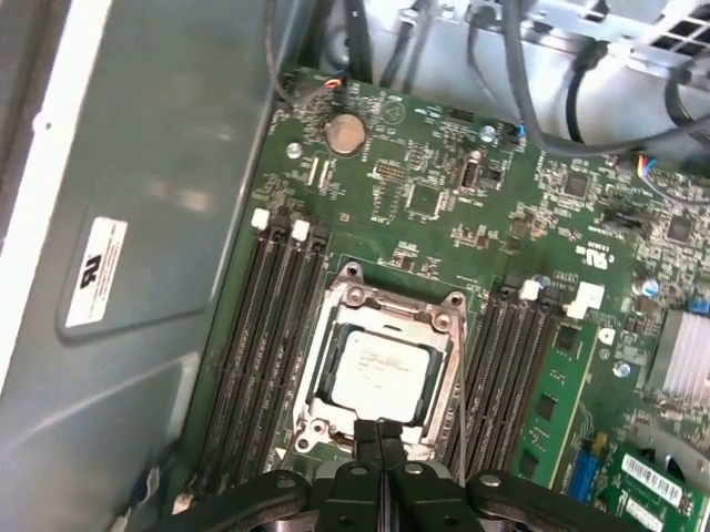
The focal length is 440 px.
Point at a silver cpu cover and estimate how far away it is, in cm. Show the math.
Location: (383, 357)
Edge pixels: (308, 352), (452, 392)
Apparent span = √((452 - 308)² + (392 - 352)²) = 149 px
True span ≈ 7.7 cm
Depth = focal length × true span / apparent span = 440 × 7.7 / 149 = 22.7 cm
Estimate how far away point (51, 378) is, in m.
0.114
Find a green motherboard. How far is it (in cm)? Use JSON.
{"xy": [427, 194], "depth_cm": 22.8}
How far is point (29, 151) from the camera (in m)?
0.081
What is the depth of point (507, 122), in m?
0.227
